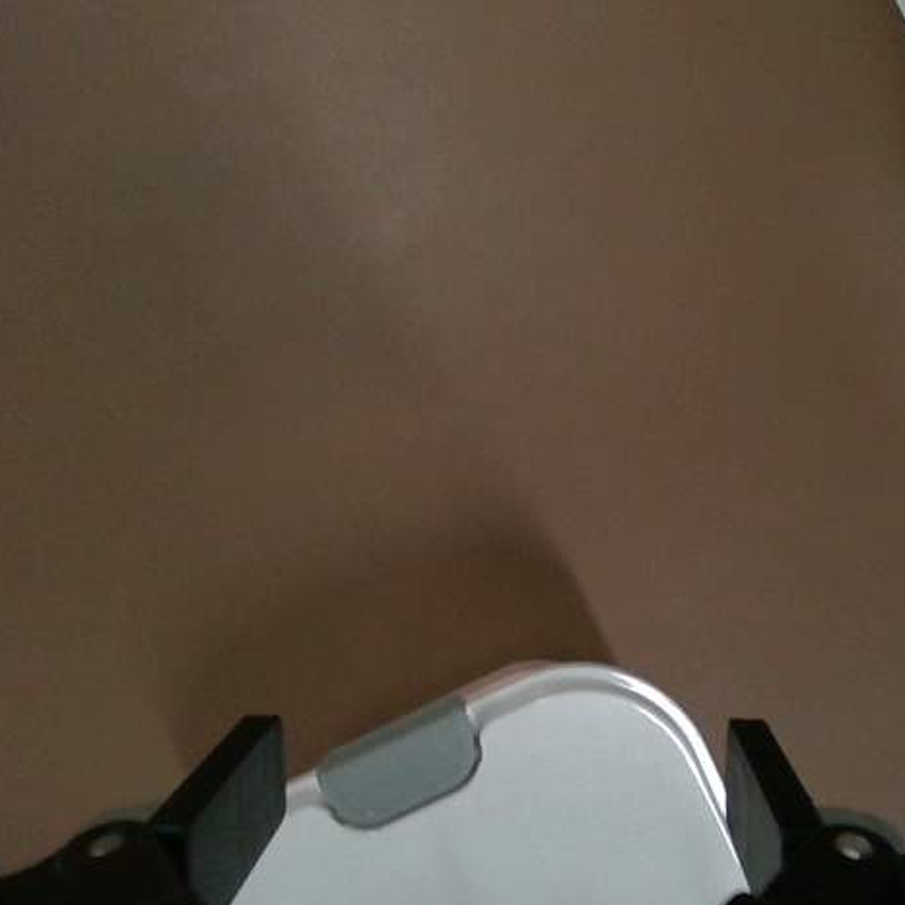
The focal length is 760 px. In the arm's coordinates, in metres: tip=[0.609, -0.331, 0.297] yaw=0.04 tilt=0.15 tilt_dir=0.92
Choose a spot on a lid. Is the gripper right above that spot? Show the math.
Lid: at (548, 797)
Where the gripper would land: (491, 589)
Error right in the image ≈ 0.021 m
Error up in the image ≈ -0.068 m
Image right, in the arm's axes = (cos(yaw), sin(yaw)) = (cos(0.04), sin(0.04)) = (0.999, 0.040)
Image up, in the arm's axes = (-sin(yaw), cos(yaw)) = (-0.040, 0.999)
Move = error right × image right + error up × image up = 0.021 × (0.999, 0.040) + (-0.068) × (-0.040, 0.999) = (0.024, -0.067) m
Goal = tip + move = (0.609, -0.331) + (0.024, -0.067) = (0.633, -0.398) m
Length of the move = √(0.024² + (-0.067)²) = 0.071 m
Lined up (within 0.02 m)? 0.071 ≥ 0.02, so no
